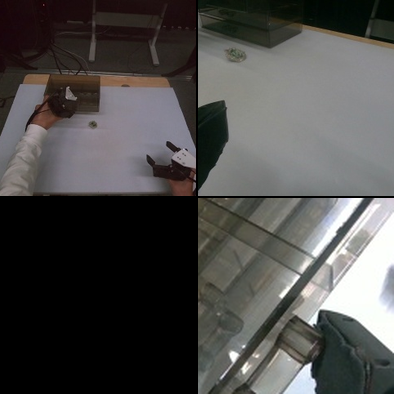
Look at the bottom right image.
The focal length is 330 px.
Input: In this picture, how far from the camera is the surface at column 358, row 341 in cm? Roughly is fine. Tell me briefly.
Output: Around 9cm.
Input: Can you tell how far the surface at column 289, row 346 is from the camera in cm? Roughly is fine. Tell me briefly.
Output: Close to 9cm.
Input: In this picture, how far from the camera is the cylindrical drawer handle located at column 273, row 374 in cm? Roughly is fine. Tell me briefly.
Output: Close to 9cm.
Input: What is the depth value of the surface at column 294, row 303 in cm? Roughly is fine. Tell me briefly.
Output: Estimated at 10cm.
Input: The surface at column 388, row 258 closer than 30cm to the lens?
Output: Yes.
Input: What is the depth value of the surface at column 390, row 368 in cm? Roughly is fine. Tell me briefly.
Output: Estimated at 8cm.
